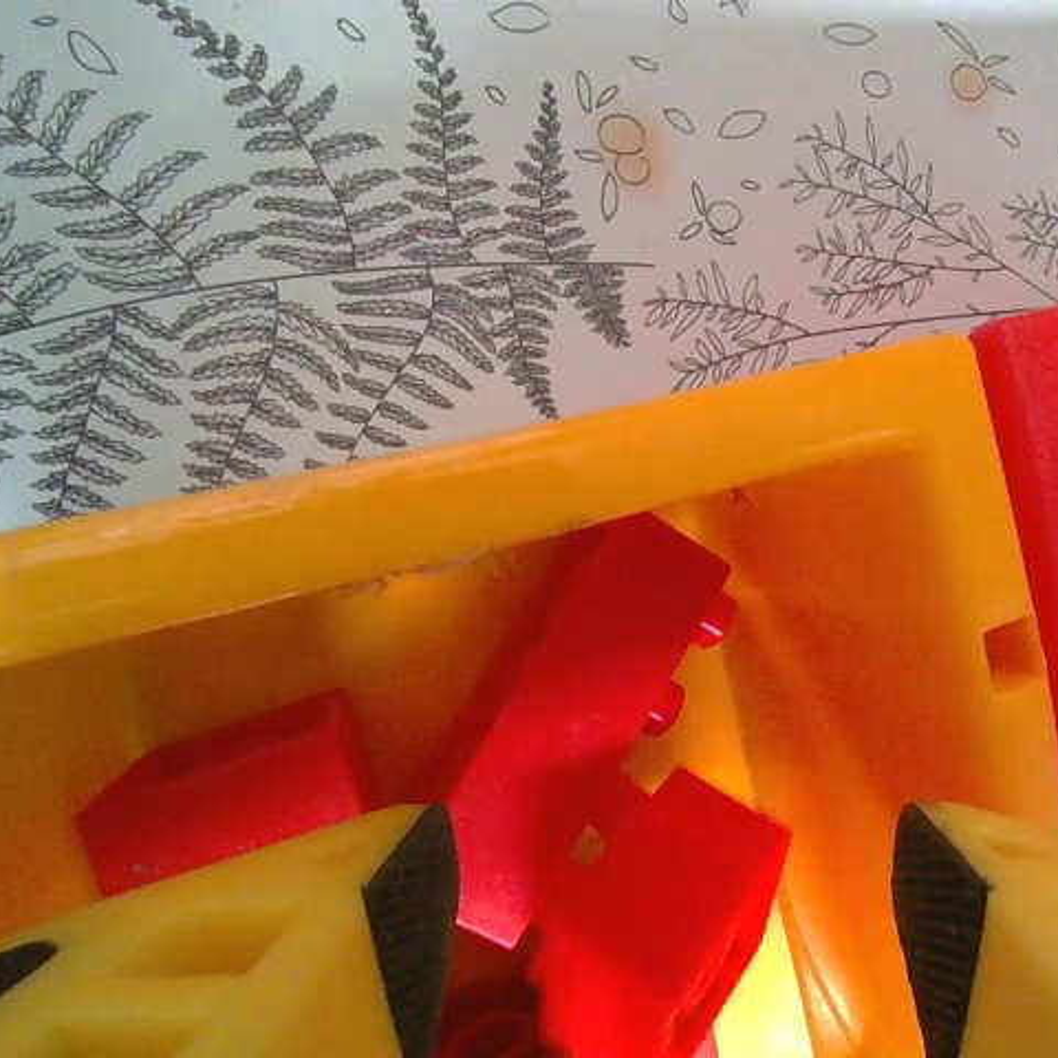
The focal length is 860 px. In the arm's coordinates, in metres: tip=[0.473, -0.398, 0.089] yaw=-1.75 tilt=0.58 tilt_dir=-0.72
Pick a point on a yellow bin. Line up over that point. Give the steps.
Yellow bin: pixel (876, 677)
Where the gripper would land: (605, 778)
Offset right in the image ≈ 0.029 m
Offset up in the image ≈ 0.016 m
Image right, in the arm's axes = (cos(yaw), sin(yaw)) = (cos(-1.75), sin(-1.75)) = (-0.178, -0.984)
Image up, in the arm's axes = (-sin(yaw), cos(yaw)) = (0.984, -0.178)
Move = offset right × image right + offset up × image up = 0.029 × (-0.178, -0.984) + 0.016 × (0.984, -0.178) = (0.011, -0.031) m
Target = tip + move = (0.473, -0.398) + (0.011, -0.031) = (0.484, -0.429) m
Distance to move = √(0.011² + (-0.031)²) = 0.033 m
Already lined up (within 0.02 m)? 0.033 ≥ 0.02, so no
